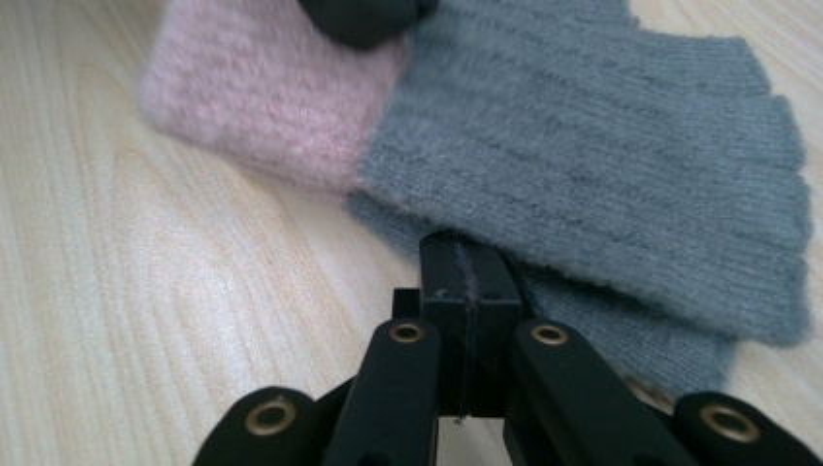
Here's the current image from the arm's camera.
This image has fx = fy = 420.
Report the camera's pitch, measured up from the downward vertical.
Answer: Roughly 22°
